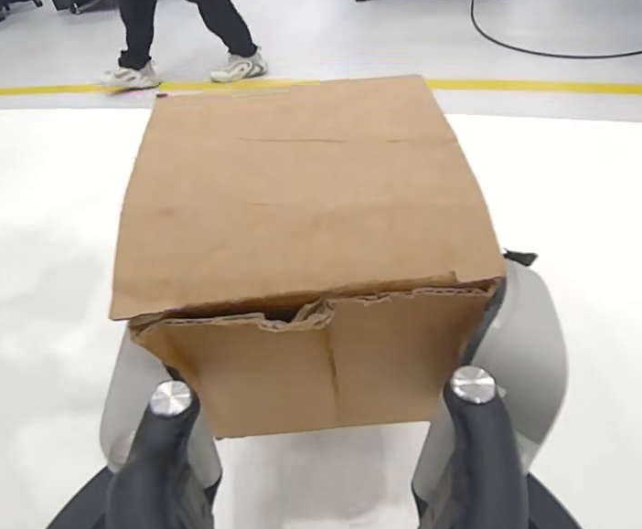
Is the spot at column 305, row 393 nearer to the camera than the spot at column 68, row 200, or the other way round? Reply in plain English.
Answer: The spot at column 305, row 393 sits closer.
I need the actual distance from the spot at column 283, row 129 to the carton at column 303, row 205, not the on-screen one. Roughly is fine. Reply in plain English.
Answer: I'd say 29mm.
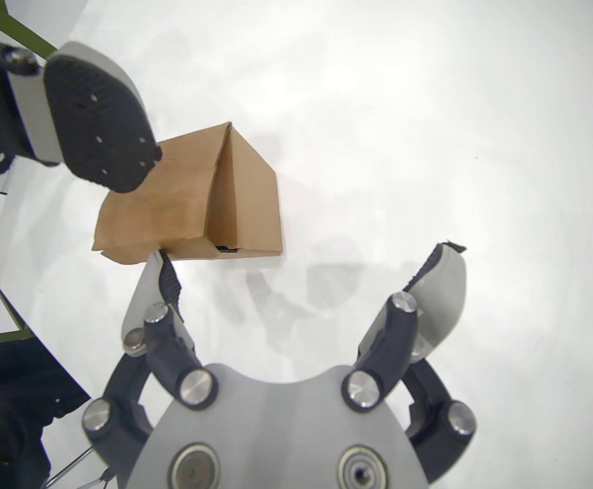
Is the carton at column 195, row 204 nearer to the camera than the spot at column 130, row 424, or the other way round? Reply in plain English.
Answer: The spot at column 130, row 424 sits closer.
I need the actual distance from the spot at column 306, row 23 to the carton at column 195, row 204, not the on-screen one. Roughly is fine. Reply in plain English.
Answer: I'd say 242mm.
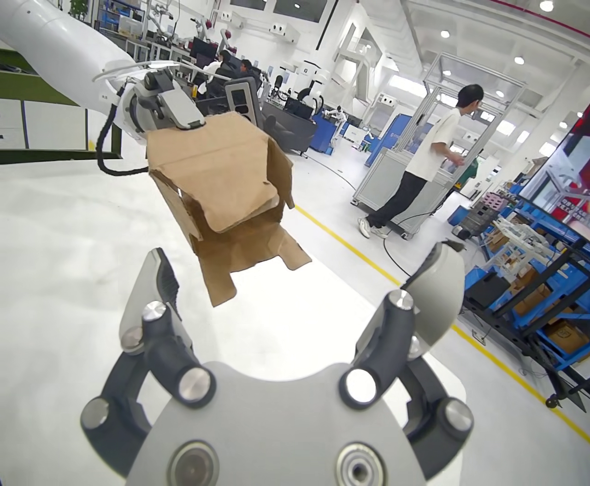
Is the carton at column 226, row 184 nearer to the camera than the counter at column 68, row 239, or the other way round? Reply in plain English.
Answer: The carton sits closer.
I need the actual distance from the carton at column 226, row 184 to the spot at column 144, row 313, not the on-screen one. Roughly is fine. Reply in plain English.
Answer: I'd say 77mm.
